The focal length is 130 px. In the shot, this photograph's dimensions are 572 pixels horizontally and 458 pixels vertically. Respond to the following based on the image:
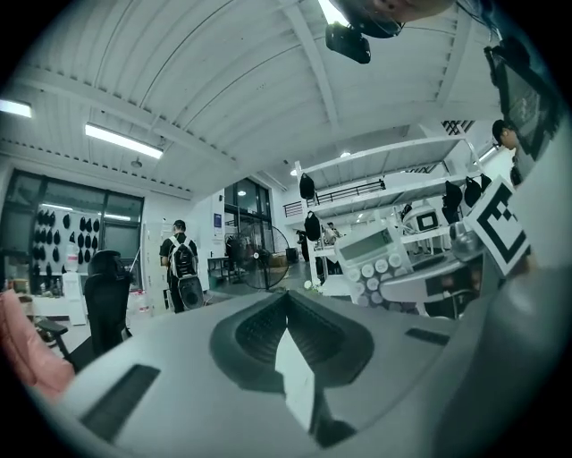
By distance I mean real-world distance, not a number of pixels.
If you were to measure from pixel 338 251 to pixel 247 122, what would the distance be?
2.207 meters

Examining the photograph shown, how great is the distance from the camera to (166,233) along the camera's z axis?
2308 mm

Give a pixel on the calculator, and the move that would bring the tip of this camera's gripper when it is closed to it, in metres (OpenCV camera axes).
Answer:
[380,259], offset (0.118, -0.009, 0.046)

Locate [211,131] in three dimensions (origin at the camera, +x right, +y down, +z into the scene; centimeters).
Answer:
(-112.4, -144.1, 161.1)

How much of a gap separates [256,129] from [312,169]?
1.261 metres

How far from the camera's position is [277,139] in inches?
80.35

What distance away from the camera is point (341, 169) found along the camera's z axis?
1.379 metres

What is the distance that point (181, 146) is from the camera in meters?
1.713

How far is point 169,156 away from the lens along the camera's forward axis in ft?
6.020

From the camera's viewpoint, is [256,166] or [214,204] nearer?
[256,166]

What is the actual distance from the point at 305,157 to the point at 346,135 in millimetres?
4226

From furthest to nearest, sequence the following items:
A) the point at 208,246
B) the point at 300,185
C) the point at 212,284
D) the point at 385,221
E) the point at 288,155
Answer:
the point at 208,246
the point at 212,284
the point at 288,155
the point at 300,185
the point at 385,221

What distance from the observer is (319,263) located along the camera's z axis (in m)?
2.235

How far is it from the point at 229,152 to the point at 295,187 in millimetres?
6078

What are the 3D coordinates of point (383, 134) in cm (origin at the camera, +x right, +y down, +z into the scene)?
(388.0, -368.7, 403.2)

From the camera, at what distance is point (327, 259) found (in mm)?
2107

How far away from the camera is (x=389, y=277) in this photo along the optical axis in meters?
0.146

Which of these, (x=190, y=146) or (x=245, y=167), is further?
(x=245, y=167)
